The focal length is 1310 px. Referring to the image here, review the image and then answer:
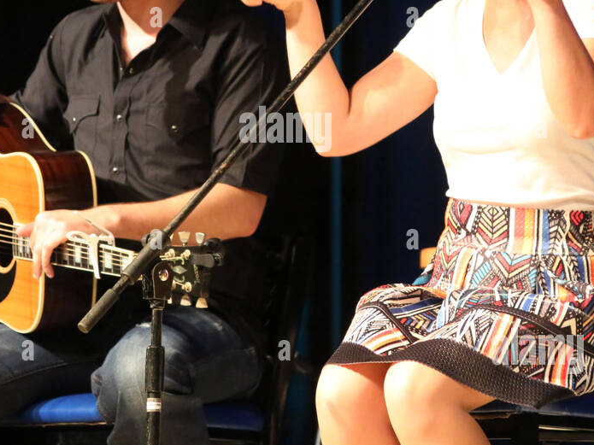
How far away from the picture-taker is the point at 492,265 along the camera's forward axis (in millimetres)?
2417

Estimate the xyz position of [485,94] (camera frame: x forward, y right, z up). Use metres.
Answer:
(2.48, 0.36, 0.24)

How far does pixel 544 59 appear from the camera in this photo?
7.49ft

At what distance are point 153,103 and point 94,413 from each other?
0.73 metres

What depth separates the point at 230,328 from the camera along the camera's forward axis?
2829 mm

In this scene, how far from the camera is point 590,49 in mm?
2443

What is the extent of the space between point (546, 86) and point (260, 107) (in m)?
0.83

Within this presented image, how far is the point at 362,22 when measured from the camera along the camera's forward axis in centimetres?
375

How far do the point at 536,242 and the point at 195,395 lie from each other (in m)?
0.76

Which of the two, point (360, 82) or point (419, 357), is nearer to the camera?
point (419, 357)

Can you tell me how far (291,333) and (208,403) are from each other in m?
0.25

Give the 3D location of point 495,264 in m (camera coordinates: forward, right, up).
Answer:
(2.41, 0.36, -0.08)

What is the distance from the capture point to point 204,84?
3.00 metres

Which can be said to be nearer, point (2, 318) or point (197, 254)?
point (197, 254)

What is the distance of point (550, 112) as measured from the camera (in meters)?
2.43

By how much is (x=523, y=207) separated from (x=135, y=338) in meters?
0.84

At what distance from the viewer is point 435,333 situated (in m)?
2.34

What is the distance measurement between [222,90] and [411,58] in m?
0.52

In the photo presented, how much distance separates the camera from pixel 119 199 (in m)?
3.02

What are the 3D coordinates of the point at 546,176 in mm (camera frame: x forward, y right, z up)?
(2444, 464, 86)
